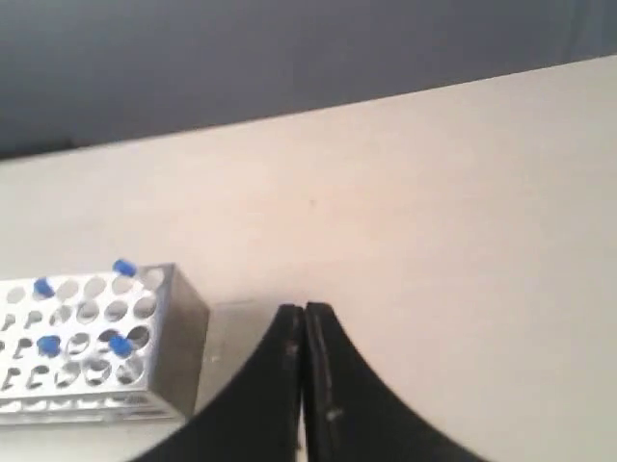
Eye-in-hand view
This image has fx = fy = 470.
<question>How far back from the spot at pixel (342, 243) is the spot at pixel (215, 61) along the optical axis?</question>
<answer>16.2 inches.</answer>
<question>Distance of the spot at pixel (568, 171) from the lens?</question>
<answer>19.2 inches.</answer>
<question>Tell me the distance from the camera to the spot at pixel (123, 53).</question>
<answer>35.6 inches.</answer>
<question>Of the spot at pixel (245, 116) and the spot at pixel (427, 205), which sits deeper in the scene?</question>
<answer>The spot at pixel (245, 116).</answer>
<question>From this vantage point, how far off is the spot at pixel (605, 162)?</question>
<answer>19.1 inches.</answer>
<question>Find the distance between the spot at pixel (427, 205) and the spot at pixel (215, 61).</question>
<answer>22.7 inches.</answer>
